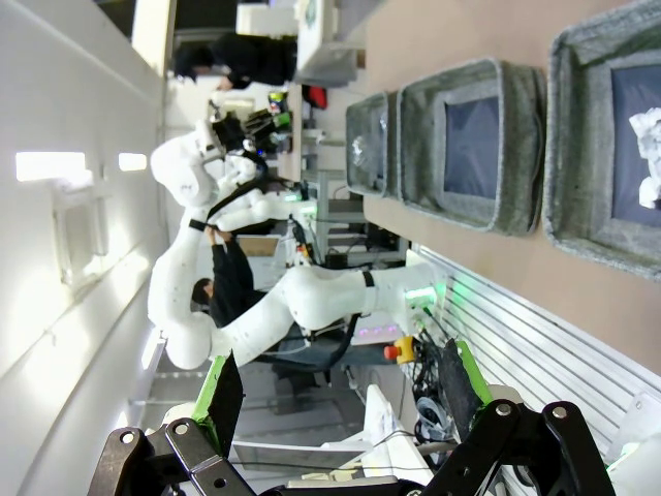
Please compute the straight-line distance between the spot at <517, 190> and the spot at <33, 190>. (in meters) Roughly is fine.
2.5 meters.

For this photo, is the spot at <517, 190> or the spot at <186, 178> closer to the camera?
The spot at <517, 190>.

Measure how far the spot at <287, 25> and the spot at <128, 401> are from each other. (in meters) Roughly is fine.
3.4 meters.

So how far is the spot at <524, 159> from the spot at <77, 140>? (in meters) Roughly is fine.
3.1 meters.

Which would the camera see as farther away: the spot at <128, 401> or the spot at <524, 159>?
The spot at <128, 401>.

